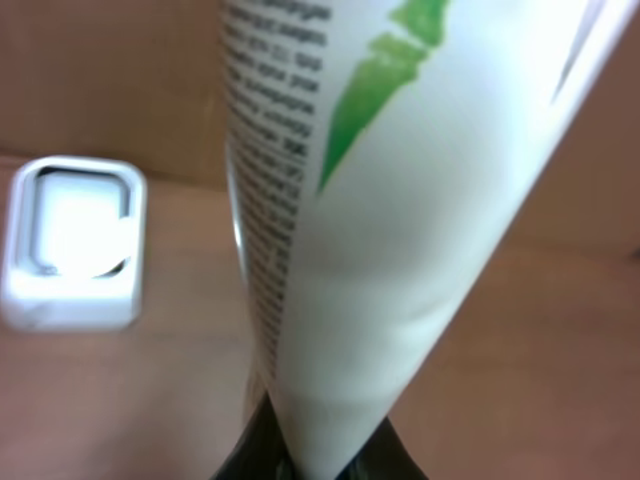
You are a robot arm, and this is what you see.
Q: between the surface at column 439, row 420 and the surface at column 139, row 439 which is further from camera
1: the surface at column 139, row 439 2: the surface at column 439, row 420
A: 2
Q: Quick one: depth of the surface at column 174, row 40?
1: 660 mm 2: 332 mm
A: 2
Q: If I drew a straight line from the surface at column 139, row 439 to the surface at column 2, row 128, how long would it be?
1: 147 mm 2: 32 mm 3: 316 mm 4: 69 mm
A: 3
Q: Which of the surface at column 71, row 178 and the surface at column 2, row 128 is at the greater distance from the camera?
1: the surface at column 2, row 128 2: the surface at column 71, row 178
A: 1
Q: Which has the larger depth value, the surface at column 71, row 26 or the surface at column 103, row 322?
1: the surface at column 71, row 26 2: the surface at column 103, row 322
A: 2
